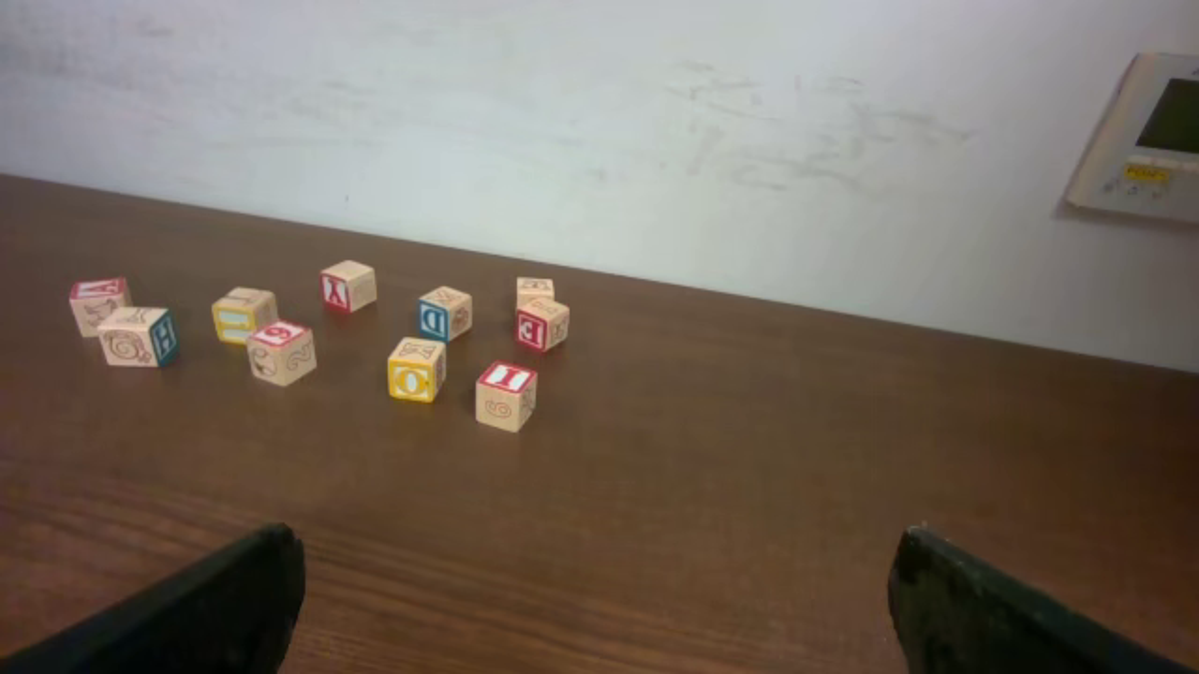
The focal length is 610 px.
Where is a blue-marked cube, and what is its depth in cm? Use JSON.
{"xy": [444, 311], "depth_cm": 46.4}
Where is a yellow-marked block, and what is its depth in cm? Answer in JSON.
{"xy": [416, 367], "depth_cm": 39.5}
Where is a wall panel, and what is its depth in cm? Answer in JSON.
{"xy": [1145, 137], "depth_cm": 49.1}
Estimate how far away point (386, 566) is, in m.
0.291
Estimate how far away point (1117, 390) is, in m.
0.538
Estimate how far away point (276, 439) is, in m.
0.359
